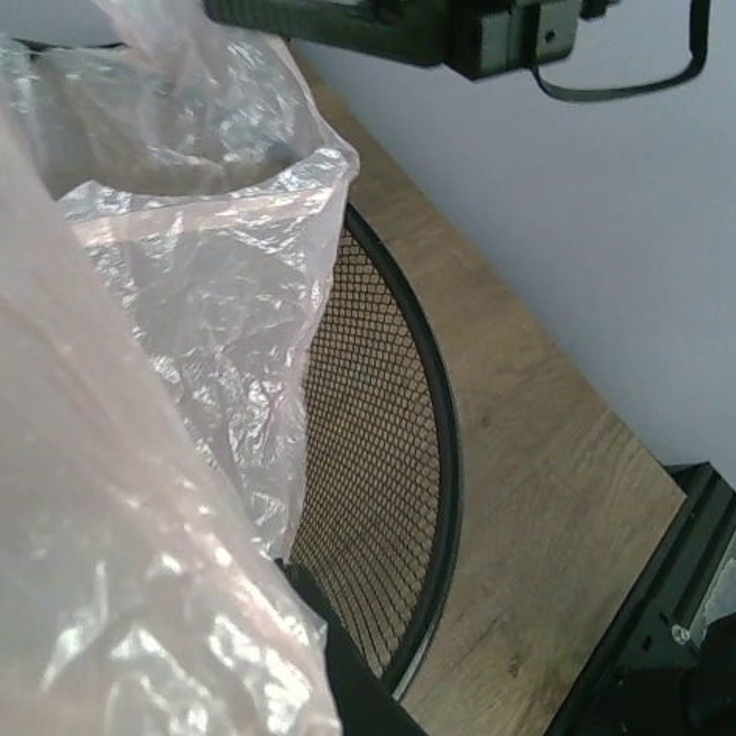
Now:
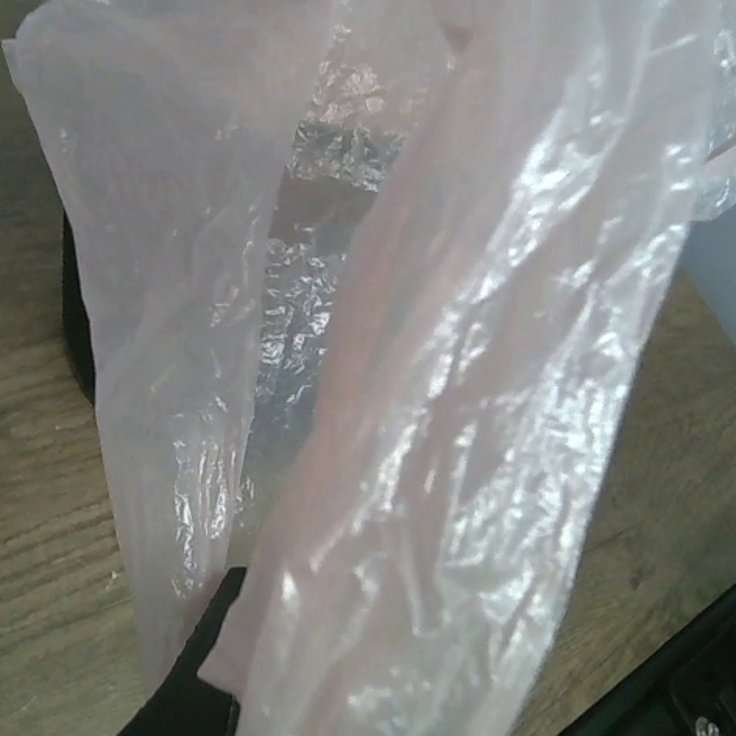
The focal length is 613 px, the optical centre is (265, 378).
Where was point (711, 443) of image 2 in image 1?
[568, 486]
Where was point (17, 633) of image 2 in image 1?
out of view
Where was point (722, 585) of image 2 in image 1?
[594, 637]
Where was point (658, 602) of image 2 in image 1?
[539, 682]
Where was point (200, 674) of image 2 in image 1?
on the gripper
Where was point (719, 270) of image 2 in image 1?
[554, 294]
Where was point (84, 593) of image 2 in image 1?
out of view
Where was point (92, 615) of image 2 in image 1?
out of view
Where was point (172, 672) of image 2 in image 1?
on the gripper
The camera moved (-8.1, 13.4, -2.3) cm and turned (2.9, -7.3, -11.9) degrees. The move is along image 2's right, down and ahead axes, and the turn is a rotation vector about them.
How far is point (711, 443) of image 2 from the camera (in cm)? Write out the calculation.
In image 1: (568, 486)
Lens distortion: too large to triangulate
Estimated depth ≈ 55.0 cm
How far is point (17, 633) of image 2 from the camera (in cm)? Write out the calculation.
In image 1: out of view, so can't triangulate
Estimated depth ≈ 29.7 cm
